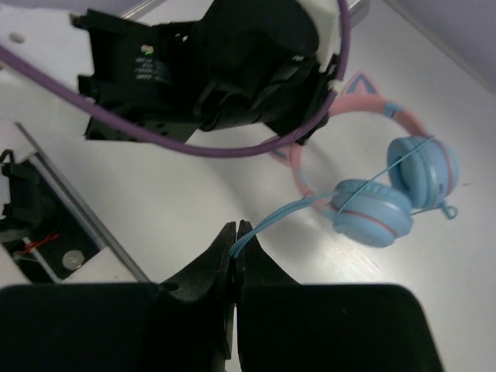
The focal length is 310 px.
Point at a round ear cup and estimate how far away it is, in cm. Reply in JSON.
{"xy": [376, 217], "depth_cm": 31.5}
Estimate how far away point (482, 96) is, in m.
0.587
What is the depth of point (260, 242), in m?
0.491
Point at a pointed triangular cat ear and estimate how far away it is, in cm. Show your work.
Position in the image: (360, 84)
Opposite edges: (359, 71), (360, 94)
Span in the image = √((360 − 359)² + (94 − 71)²) = 23 px
Physical span ≈ 3.3 cm
Depth = focal length × physical span / span in the image = 310 × 3.3 / 23 = 44.5 cm
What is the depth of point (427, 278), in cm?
49.2
